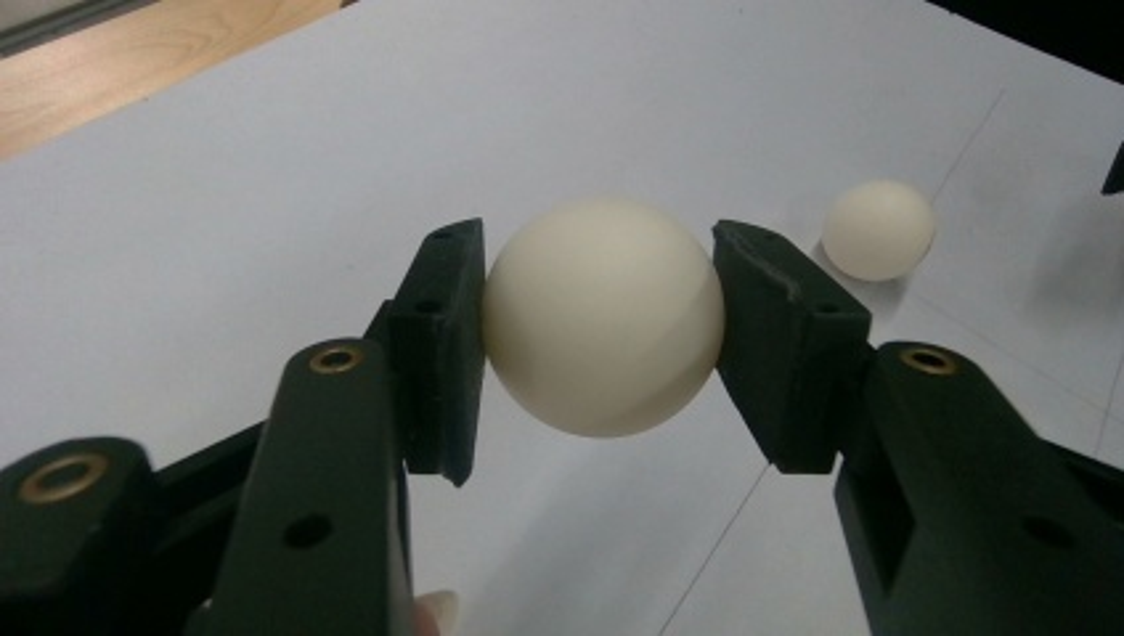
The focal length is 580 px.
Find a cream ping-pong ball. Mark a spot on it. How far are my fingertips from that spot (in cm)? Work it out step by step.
Where the fingertips would meet: at (587, 293), depth: about 10.8 cm
Cream ping-pong ball: at (603, 316), depth: about 9.6 cm
Forward = object depth - fingertip depth = 9.6 - 10.8 = -1.2 cm
Right of the fingertips: about 0.2 cm
Down from the fingertips: about 0.4 cm
Total distance = sqrt(forward^2 + right^2 + down^2) = sqrt((-1.2)^2 + 0.2^2 + 0.4^2) = 1.3 cm
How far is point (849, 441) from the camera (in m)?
0.08
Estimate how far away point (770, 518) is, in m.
0.18
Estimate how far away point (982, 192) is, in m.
0.29
